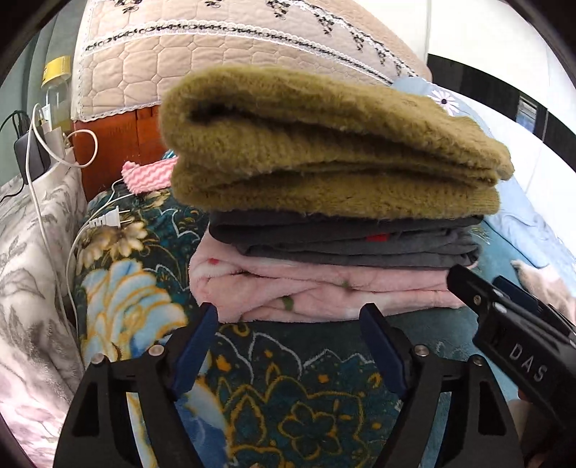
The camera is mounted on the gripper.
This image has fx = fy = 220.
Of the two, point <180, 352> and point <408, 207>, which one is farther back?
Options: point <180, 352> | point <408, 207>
point <408, 207>

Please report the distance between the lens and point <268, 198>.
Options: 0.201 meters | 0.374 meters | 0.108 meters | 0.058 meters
0.108 meters

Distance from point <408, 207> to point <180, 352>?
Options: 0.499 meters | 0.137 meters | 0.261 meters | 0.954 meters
0.137 meters

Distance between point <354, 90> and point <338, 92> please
0.010 meters

